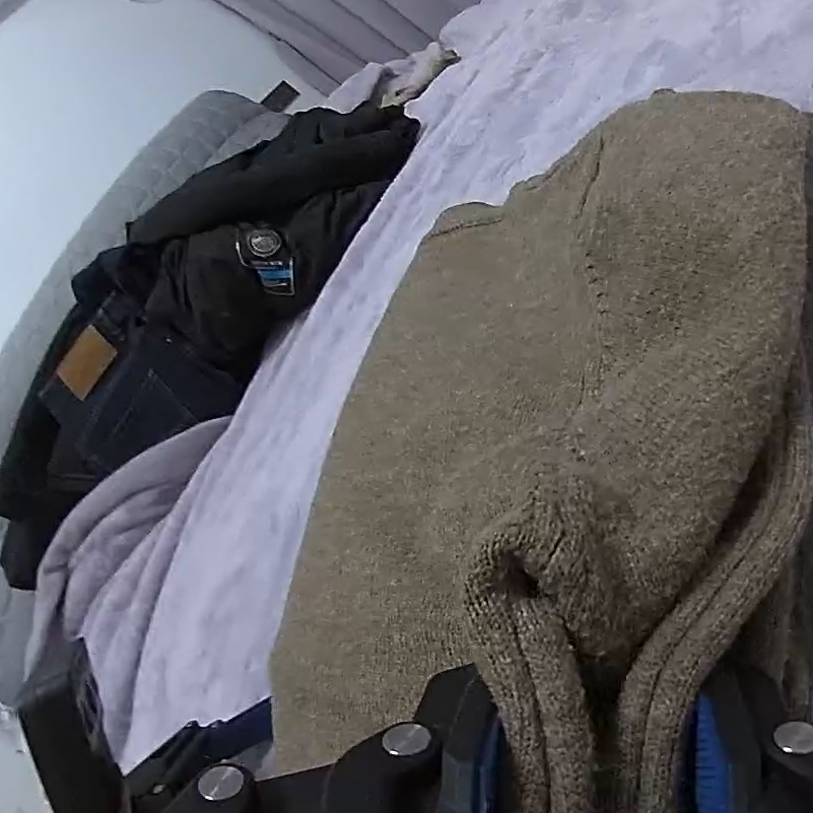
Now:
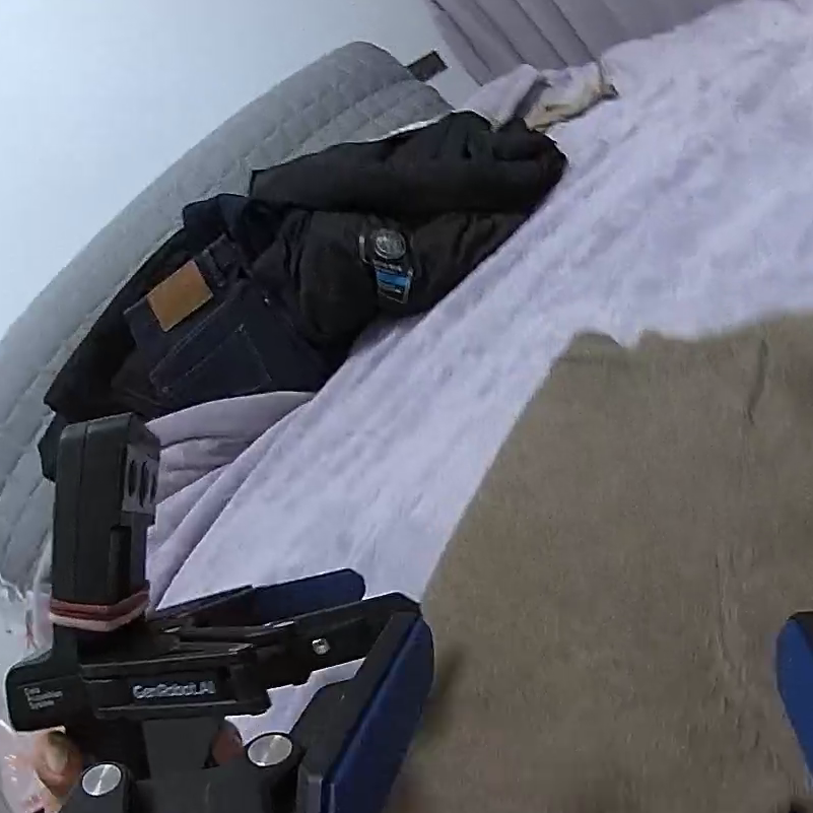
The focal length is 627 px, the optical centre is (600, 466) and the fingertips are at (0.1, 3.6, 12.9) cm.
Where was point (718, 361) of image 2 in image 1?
[567, 177]
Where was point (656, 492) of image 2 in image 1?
[519, 325]
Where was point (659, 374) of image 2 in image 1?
[519, 215]
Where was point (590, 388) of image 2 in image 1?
[456, 252]
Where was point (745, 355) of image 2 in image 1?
[587, 158]
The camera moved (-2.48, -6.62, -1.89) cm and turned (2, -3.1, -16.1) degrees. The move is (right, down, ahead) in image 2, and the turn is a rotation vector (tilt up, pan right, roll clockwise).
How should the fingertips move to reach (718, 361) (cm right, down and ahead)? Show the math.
Match in image 1: (567, 177)
Lens distortion: too large to triangulate
Estimated depth ~ 26.4 cm
Right of the camera ~ 5.1 cm
Down from the camera ~ -4.5 cm
From the fingertips = (right, down, depth) - fingertips = (5.1, -4.5, 26.4) - (0.1, 3.6, 12.9) = (5.0, -8.1, 13.5) cm
Is that point where the fingertips would close? no
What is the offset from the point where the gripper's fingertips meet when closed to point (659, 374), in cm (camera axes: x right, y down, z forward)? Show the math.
Match in image 1: (519, 215)
Lens distortion: too large to triangulate
Estimated depth ~ 28.4 cm
Right of the camera = (x - centre x) * depth / focal length = (659 - 600) * 28.4 / 627 = 2.7 cm
Down from the camera = (y - centre y) * depth / focal length = (374 - 466) * 28.4 / 627 = -4.2 cm
From the fingertips = (right, down, depth) - fingertips = (2.7, -4.2, 28.4) - (0.1, 3.6, 12.9) = (2.6, -7.8, 15.5) cm
Is that point where the fingertips would close? no
